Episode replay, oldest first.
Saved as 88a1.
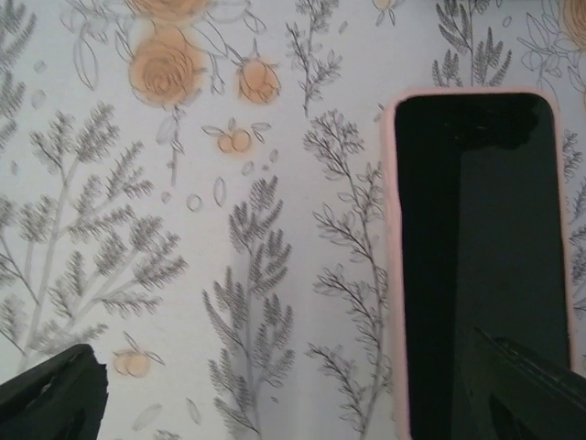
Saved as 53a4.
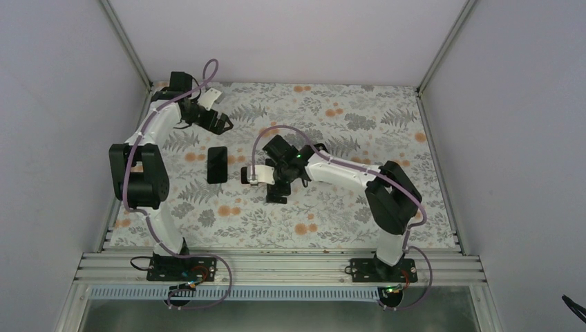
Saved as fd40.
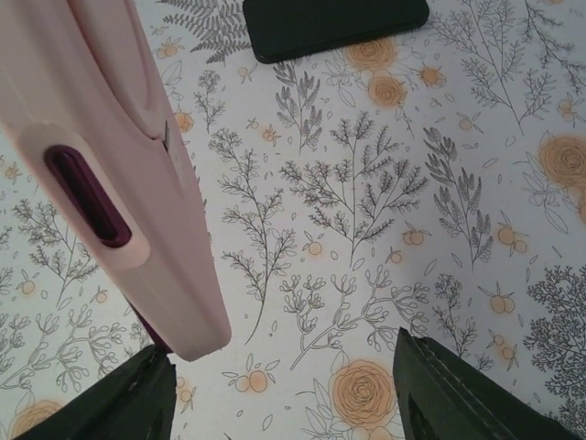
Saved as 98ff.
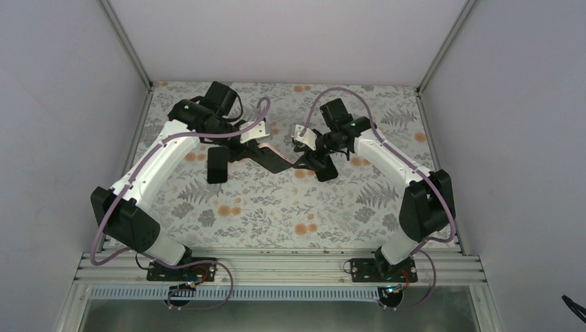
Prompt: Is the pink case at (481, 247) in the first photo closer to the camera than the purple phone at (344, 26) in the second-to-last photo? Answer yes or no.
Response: yes

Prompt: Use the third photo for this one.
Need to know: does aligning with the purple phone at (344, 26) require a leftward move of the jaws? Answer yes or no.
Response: no

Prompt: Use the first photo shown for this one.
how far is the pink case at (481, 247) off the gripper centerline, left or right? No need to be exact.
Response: 8 centimeters to the right

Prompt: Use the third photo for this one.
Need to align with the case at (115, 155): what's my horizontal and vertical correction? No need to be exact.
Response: 3 centimeters to the left, then 6 centimeters up

